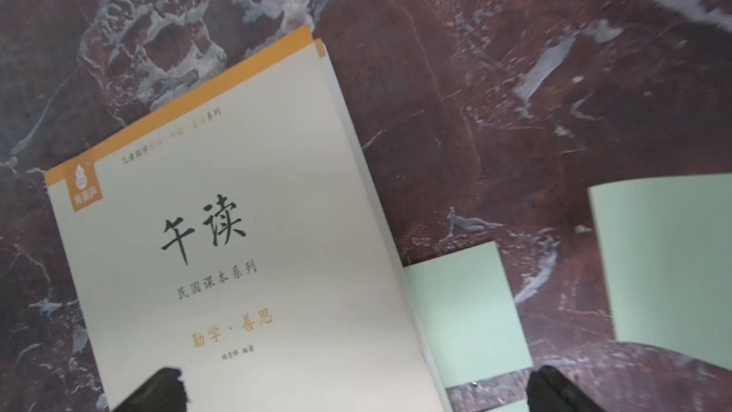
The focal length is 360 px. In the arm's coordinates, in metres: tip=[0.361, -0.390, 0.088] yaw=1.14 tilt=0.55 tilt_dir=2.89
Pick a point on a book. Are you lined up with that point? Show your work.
Book: pixel (233, 258)
Going straight down, the gripper lands at: (372, 306)
Gap right in the picture: about -0.068 m
Gap up in the picture: about 0.021 m
Picture right, in the arm's axes = (cos(yaw), sin(yaw)) = (cos(1.14), sin(1.14)) = (0.418, 0.909)
Picture up, in the arm's axes = (-sin(yaw), cos(yaw)) = (-0.909, 0.418)
Move = gap right * picture right + gap up * picture up = -0.068 * (0.418, 0.909) + 0.021 * (-0.909, 0.418) = (-0.048, -0.053) m
Goal = tip + move = (0.361, -0.390) + (-0.048, -0.053) = (0.313, -0.443) m
Length of the move = sqrt((-0.048)^2 + (-0.053)^2) = 0.072 m
Lined up (within 0.02 m)? 0.072 >= 0.02, so no
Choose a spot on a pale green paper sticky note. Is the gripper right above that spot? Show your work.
Pale green paper sticky note: pixel (460, 291)
Going straight down, the gripper lands at: (372, 306)
Gap right in the picture: about 0.039 m
Gap up in the picture: about 0.008 m
Picture right, in the arm's axes = (cos(yaw), sin(yaw)) = (cos(1.14), sin(1.14)) = (0.418, 0.909)
Picture up, in the arm's axes = (-sin(yaw), cos(yaw)) = (-0.909, 0.418)
Move = gap right * picture right + gap up * picture up = 0.039 * (0.418, 0.909) + 0.008 * (-0.909, 0.418) = (0.009, 0.039) m
Goal = tip + move = (0.361, -0.390) + (0.009, 0.039) = (0.370, -0.351) m
Length of the move = sqrt(0.009^2 + 0.039^2) = 0.040 m
Lined up (within 0.02 m)? 0.040 >= 0.02, so no
